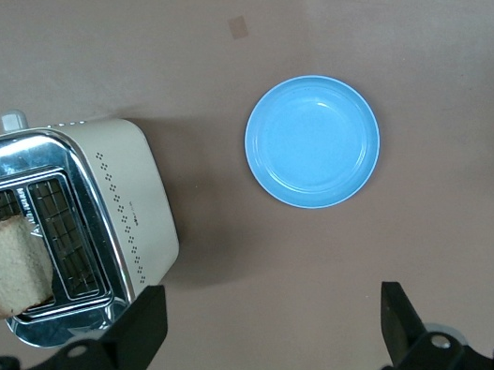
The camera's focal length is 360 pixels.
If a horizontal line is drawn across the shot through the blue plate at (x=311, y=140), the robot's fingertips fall below it.
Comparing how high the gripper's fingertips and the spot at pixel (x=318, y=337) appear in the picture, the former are higher.
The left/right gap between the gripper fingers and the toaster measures 22.1 cm to the left.
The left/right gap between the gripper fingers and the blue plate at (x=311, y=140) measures 2.8 cm to the right.
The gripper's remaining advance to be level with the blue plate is 39.3 cm.
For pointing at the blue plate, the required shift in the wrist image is up.
